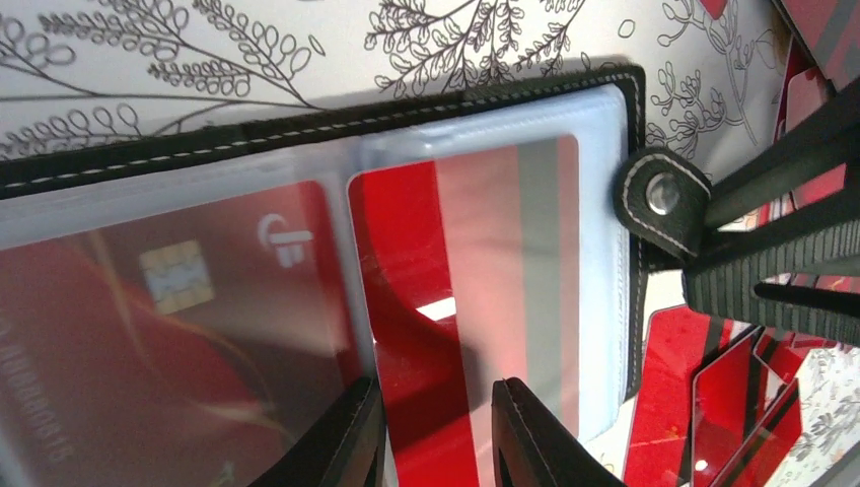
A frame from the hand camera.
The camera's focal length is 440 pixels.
In the photo, the stitched black card holder at (305, 122) is found to the left of the gripper.
The stitched black card holder at (305, 122) has a depth from the camera of 3 inches.
Measured in the wrist cam image, the stitched black card holder at (305, 122)'s vertical distance from the end effector's aim line is 2 inches up.
To point straight at the glossy red credit card at (467, 254), the robot's hand shifts in its camera picture up.
